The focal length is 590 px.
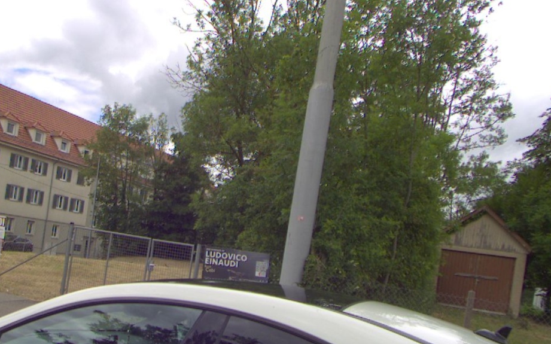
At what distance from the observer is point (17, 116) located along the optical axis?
55.4 m

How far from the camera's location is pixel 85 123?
6867 centimetres

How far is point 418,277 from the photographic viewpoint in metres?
14.2

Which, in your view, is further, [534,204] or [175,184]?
[175,184]

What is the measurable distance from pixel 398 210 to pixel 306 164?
3352 millimetres

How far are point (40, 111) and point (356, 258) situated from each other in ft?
186

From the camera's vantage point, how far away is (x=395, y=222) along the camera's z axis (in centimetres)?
1136

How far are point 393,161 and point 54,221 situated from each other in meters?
51.4

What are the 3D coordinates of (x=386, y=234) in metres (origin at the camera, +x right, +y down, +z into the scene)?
(1.98, 1.13, 11.44)

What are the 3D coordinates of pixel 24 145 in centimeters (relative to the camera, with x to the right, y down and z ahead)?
(-2350, -264, 5311)

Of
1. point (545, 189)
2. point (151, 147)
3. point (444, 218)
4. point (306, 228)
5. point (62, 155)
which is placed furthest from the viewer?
point (62, 155)

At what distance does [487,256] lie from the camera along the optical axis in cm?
2337

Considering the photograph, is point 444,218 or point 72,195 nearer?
point 444,218

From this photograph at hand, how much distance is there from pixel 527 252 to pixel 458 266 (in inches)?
89.1

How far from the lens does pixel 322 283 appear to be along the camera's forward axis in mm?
9574

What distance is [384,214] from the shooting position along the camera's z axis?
12271mm

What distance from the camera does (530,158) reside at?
2585 cm

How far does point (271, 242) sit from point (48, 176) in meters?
48.8

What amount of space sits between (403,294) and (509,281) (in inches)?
420

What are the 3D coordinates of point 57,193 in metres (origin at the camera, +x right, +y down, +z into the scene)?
(-22.37, 1.90, 58.33)

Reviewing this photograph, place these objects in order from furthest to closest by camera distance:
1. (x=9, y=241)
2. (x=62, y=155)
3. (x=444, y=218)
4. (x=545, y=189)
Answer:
(x=62, y=155) → (x=545, y=189) → (x=444, y=218) → (x=9, y=241)

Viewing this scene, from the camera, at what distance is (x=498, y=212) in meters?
24.6

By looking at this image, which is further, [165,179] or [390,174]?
[165,179]
